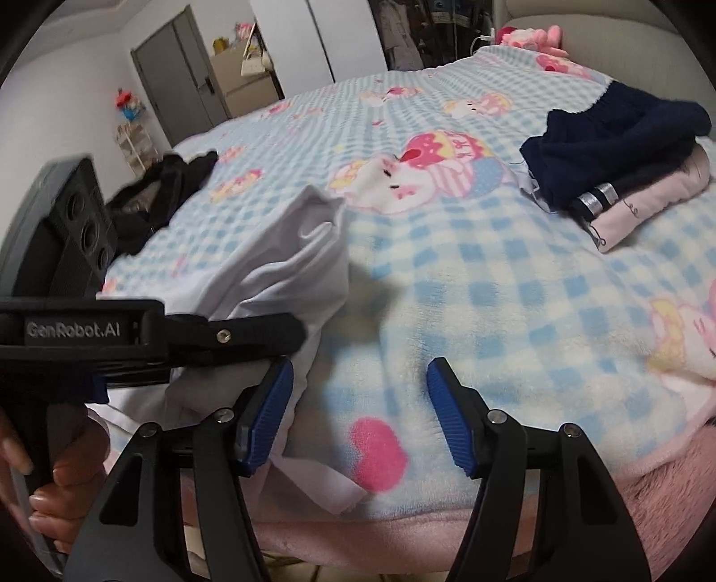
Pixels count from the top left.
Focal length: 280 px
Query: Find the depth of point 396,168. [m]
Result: Roughly 0.302 m
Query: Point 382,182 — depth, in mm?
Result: Roughly 273 mm
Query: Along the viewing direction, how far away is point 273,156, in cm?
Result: Roughly 49.4 cm
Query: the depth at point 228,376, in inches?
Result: Roughly 4.2 in
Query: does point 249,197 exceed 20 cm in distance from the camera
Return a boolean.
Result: True
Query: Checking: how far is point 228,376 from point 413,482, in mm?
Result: Roughly 90 mm
